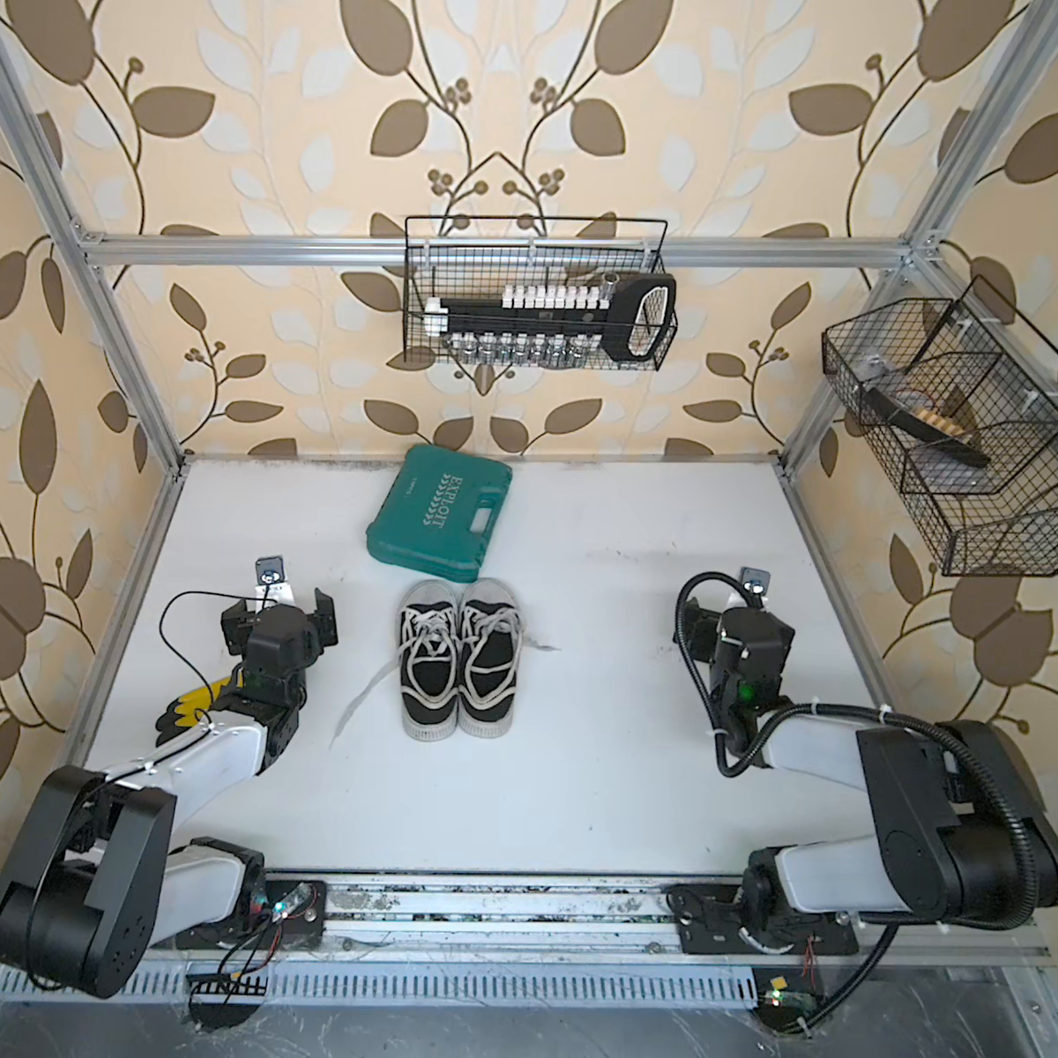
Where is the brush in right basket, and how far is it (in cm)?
(914, 413), 76.1 cm
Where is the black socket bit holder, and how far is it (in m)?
(628, 318), 0.856 m
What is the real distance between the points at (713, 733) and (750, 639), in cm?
10.9
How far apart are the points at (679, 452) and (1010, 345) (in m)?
0.532
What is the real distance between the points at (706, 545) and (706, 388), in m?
0.276
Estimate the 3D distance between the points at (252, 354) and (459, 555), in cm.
48.3
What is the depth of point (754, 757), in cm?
67.8
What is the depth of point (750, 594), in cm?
78.6
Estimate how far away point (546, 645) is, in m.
0.971
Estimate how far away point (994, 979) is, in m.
0.737
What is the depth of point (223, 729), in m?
0.604
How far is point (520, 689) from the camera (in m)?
0.933
